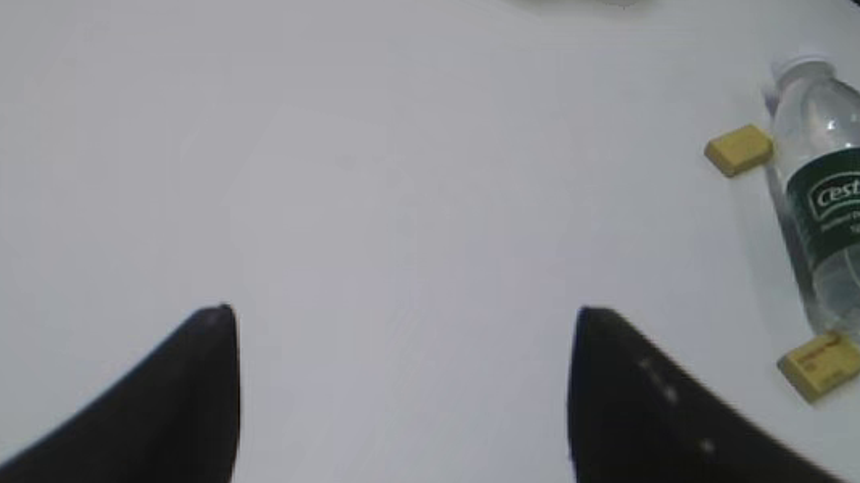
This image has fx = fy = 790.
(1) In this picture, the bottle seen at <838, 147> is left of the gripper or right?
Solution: Right.
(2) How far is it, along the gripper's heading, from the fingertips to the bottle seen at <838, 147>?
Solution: 0.268 m.
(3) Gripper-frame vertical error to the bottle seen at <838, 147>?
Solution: Down: 0.066 m.
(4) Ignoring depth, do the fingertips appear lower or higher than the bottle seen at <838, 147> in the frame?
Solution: Lower.
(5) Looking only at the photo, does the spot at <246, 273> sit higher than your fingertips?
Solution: Yes.
